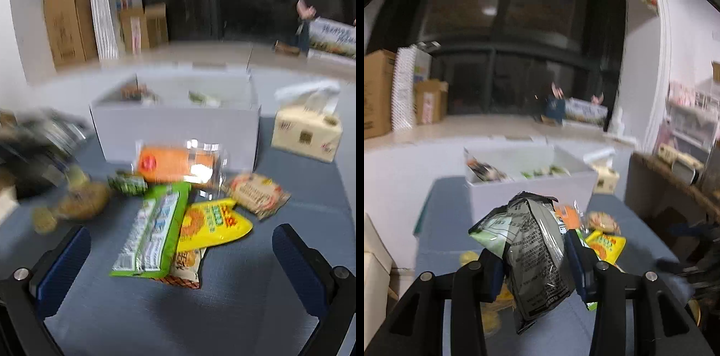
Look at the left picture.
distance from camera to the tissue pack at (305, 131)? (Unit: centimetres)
Approximately 35.3 centimetres.

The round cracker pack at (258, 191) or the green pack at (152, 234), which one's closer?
The green pack, I think.

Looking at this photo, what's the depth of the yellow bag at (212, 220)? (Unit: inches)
10.3 inches from the camera.

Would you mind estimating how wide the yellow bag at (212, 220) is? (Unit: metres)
Just about 0.080 metres.

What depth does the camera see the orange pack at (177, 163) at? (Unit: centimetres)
Around 34.4 centimetres.

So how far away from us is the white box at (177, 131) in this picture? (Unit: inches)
13.7 inches.

